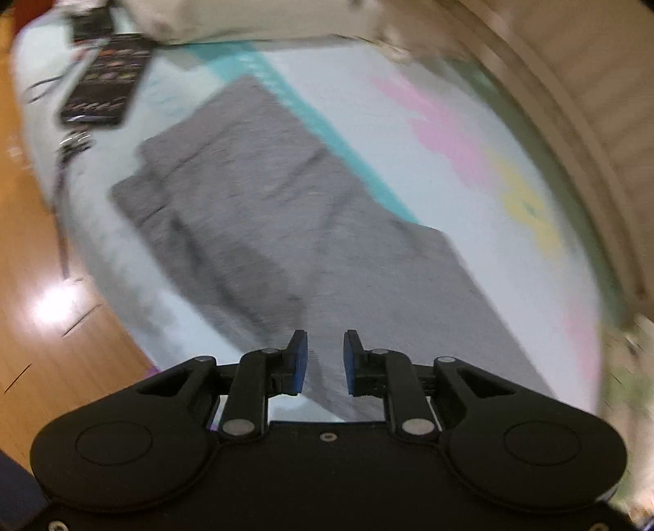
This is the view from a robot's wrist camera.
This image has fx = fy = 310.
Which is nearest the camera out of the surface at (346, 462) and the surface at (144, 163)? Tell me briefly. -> The surface at (346, 462), it seems.
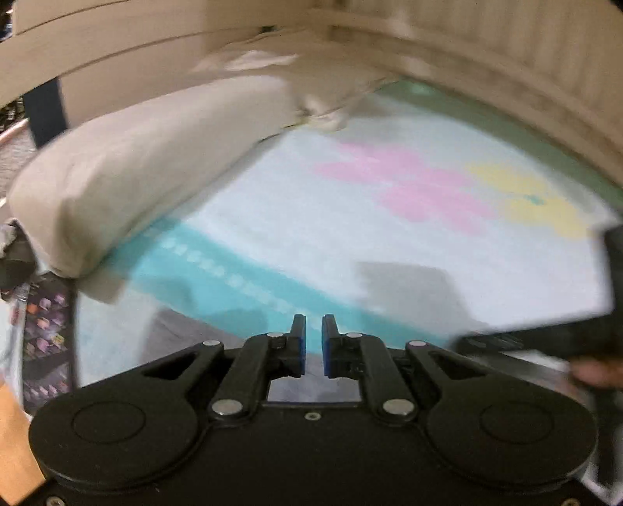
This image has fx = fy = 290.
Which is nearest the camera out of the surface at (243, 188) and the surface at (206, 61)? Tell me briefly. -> The surface at (243, 188), it seems.
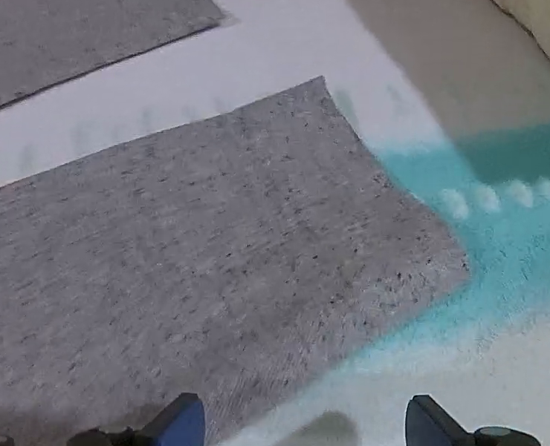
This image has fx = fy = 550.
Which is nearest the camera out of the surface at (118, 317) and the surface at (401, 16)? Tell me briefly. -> The surface at (118, 317), it seems.
